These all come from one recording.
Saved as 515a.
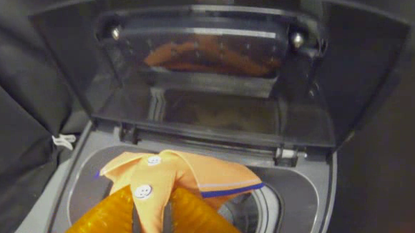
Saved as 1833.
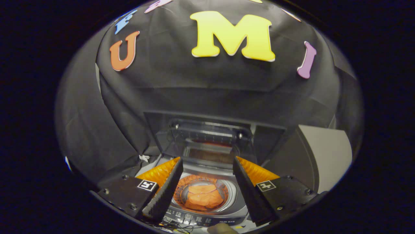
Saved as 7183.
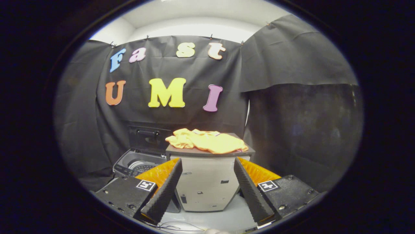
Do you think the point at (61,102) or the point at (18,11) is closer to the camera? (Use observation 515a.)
the point at (18,11)
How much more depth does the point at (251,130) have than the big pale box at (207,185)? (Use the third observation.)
54.0 centimetres
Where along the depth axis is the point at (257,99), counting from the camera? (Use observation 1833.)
49.0 centimetres
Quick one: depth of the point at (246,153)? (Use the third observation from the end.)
29.6 centimetres
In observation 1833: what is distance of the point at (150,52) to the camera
34.7 centimetres
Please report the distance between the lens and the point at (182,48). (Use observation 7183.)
82.2 centimetres
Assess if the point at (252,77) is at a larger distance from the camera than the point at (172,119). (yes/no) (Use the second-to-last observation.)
yes
